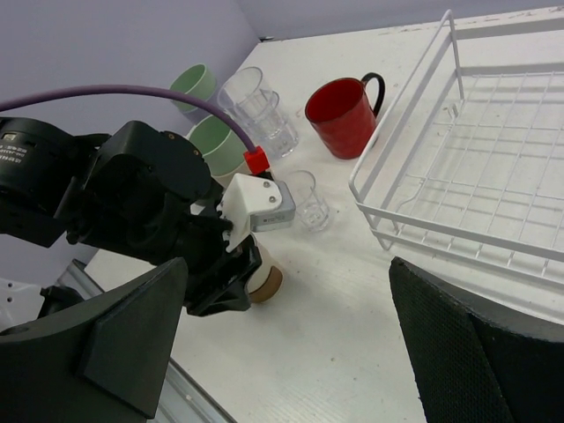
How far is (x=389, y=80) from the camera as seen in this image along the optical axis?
58.2 cm

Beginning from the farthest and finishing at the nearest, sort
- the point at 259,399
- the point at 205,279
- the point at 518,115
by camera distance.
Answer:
1. the point at 518,115
2. the point at 259,399
3. the point at 205,279

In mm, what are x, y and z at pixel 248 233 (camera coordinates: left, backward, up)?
(35, -300, -14)

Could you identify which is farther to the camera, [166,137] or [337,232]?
[337,232]

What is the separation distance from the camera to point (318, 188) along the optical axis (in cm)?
52.9

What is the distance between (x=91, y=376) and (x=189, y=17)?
0.904m

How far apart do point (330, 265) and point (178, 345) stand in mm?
250

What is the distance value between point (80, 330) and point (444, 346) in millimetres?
92

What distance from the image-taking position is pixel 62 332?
2.75 inches

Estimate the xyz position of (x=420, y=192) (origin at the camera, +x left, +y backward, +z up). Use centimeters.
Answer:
(-16.7, -43.8, 3.1)

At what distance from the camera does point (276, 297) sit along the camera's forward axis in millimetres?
460

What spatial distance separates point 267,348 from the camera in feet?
1.396

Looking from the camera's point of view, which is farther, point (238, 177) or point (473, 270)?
point (473, 270)

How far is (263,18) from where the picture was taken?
2.888ft

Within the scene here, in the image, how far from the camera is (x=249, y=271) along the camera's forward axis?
32.8 cm

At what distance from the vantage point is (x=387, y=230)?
1.421 ft

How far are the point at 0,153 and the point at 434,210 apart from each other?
0.413 meters
